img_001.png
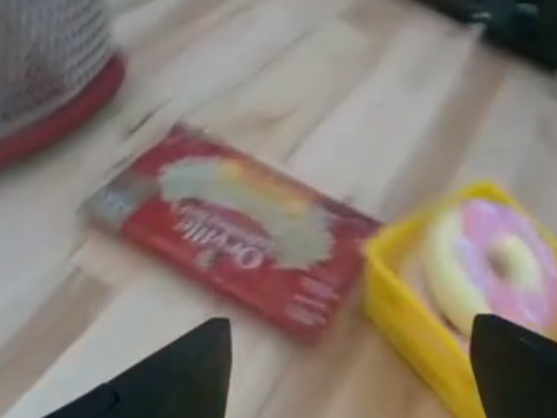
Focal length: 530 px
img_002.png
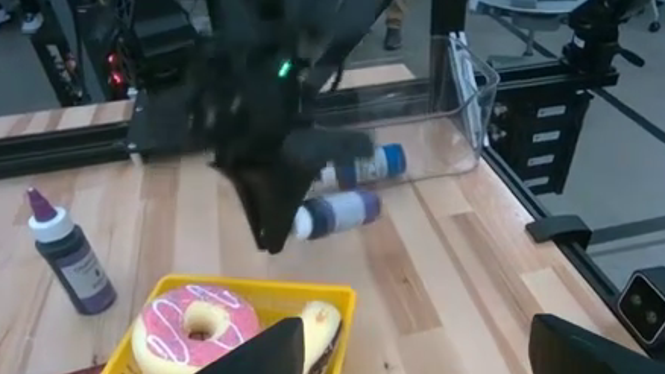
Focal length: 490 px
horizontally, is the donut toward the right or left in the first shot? Right
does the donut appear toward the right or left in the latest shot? Left
